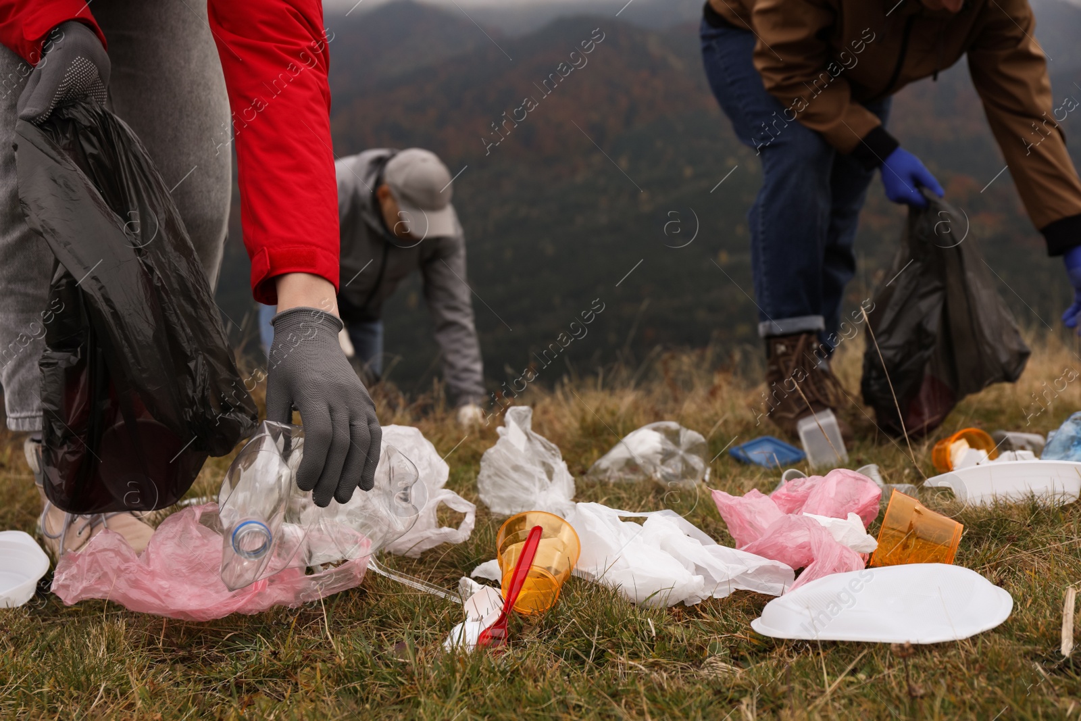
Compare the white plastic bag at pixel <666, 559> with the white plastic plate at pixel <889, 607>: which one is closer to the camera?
The white plastic plate is closest.
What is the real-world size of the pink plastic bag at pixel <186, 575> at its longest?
I'd put the pink plastic bag at pixel <186, 575> at 287 mm.
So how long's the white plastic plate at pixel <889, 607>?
Estimated 220 mm.
